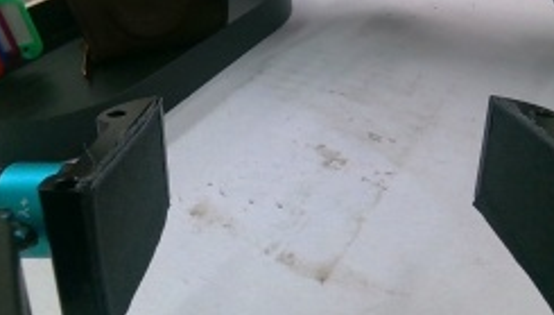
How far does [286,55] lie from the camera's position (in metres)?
0.354

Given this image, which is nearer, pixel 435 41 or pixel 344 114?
pixel 344 114

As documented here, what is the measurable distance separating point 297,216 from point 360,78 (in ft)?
0.425

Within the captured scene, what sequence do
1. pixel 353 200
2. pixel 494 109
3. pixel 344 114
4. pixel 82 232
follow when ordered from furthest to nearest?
pixel 344 114, pixel 353 200, pixel 494 109, pixel 82 232

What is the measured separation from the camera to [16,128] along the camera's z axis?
0.834 ft

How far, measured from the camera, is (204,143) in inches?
11.05

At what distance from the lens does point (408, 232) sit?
226 millimetres

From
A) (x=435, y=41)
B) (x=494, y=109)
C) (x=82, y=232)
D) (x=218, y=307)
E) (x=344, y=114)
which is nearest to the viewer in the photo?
(x=82, y=232)

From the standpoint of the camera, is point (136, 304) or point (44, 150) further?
point (44, 150)

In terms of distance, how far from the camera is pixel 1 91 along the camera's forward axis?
33.3 cm

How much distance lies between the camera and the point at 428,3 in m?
0.414

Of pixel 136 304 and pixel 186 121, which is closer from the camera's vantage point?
pixel 136 304

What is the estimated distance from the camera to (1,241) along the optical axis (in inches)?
2.67

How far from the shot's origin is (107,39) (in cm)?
33.6

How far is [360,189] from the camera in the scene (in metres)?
0.248

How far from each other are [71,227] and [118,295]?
16mm

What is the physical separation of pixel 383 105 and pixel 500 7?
0.595 ft

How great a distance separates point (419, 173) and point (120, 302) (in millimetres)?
199

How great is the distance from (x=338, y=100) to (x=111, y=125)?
0.227 meters

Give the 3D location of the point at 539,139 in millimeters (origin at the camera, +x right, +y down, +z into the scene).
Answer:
(47, -3, 87)

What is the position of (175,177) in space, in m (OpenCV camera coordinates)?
(-0.054, 0.010, 0.261)

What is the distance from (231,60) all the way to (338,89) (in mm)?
81

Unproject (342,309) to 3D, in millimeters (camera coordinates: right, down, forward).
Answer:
(26, 60, 198)
